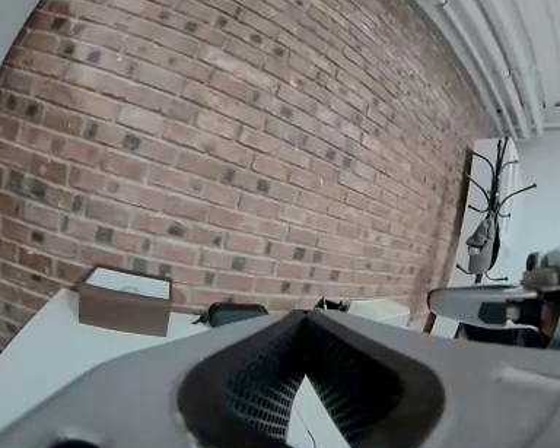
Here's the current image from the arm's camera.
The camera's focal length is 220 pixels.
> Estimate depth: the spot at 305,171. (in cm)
68.7 cm
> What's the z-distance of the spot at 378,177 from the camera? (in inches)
32.9 in
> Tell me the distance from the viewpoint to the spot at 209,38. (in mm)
485 mm
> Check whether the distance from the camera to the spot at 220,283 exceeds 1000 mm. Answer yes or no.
No
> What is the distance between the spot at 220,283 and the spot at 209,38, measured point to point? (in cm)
69.9 cm
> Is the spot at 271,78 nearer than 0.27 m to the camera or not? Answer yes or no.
No
